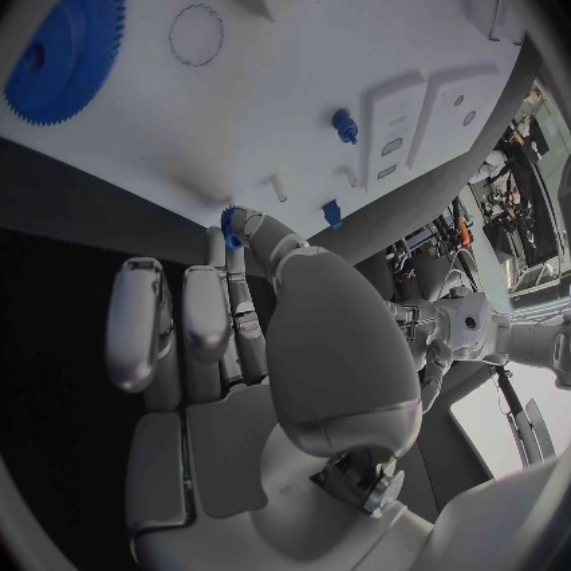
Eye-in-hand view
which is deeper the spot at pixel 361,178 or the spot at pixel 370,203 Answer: spot at pixel 370,203
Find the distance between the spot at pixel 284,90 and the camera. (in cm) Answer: 7.6
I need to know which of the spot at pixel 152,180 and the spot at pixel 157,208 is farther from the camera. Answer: spot at pixel 157,208
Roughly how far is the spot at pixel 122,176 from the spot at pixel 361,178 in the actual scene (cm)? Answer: 21.0
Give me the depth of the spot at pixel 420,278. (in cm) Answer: 126.7
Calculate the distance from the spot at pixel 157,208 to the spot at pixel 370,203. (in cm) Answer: 27.1
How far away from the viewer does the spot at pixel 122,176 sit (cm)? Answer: 7.3
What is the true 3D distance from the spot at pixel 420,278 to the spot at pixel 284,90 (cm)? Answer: 163.3
